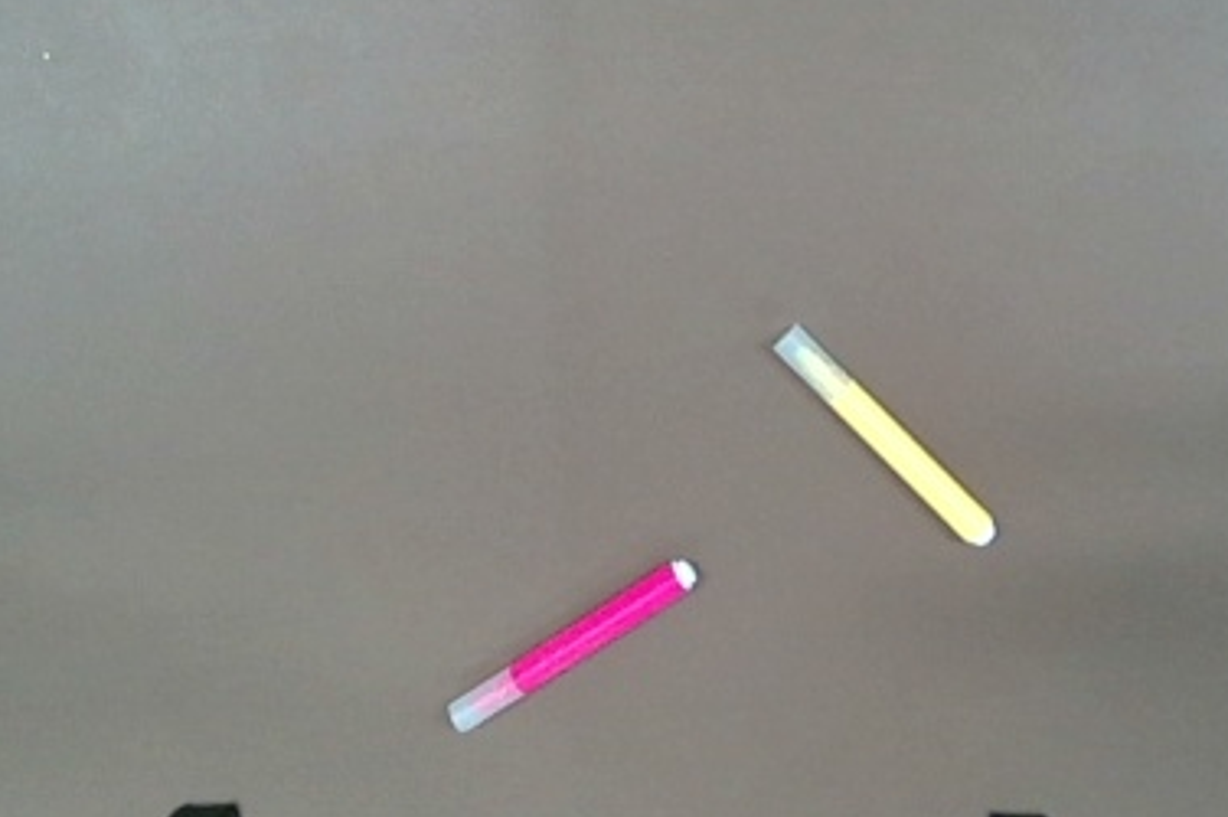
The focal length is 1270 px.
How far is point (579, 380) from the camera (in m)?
0.573
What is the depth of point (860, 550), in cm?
58.7
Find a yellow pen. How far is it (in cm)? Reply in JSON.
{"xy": [857, 410], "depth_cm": 56.9}
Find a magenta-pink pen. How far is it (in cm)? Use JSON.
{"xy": [671, 583], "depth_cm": 58.5}
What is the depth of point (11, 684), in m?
0.599
